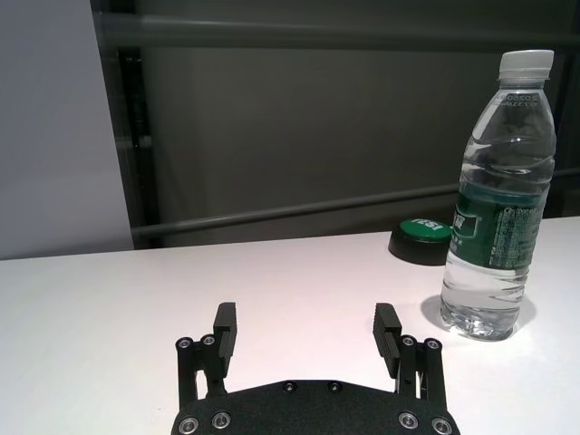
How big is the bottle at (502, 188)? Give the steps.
Real size ~ 22.7 cm
Edges: (473, 337), (531, 49)
Apparent size = sqrt((531 - 473)**2 + (337 - 49)**2) = 294 px
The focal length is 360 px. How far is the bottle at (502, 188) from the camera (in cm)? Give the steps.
Depth = focal length * real size / apparent size = 360 * 22.7 / 294 = 27.8 cm
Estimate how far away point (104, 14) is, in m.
0.540
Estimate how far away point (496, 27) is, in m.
1.005
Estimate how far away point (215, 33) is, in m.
0.589
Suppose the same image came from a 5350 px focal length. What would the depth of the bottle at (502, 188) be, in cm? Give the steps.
Depth = focal length * real size / apparent size = 5350 * 22.7 / 294 = 413.1 cm
